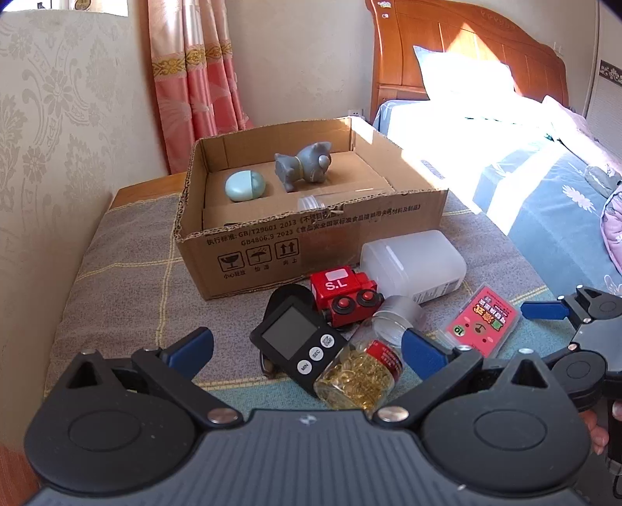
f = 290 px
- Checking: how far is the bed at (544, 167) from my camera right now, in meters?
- 0.75 meters.
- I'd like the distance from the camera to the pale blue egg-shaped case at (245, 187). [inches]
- 13 inches.
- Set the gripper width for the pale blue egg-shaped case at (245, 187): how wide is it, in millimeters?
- 51 millimeters.
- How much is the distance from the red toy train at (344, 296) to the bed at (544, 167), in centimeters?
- 106 centimeters.
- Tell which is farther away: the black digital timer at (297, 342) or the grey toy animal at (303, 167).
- The grey toy animal.
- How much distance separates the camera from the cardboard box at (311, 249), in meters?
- 0.25 meters.
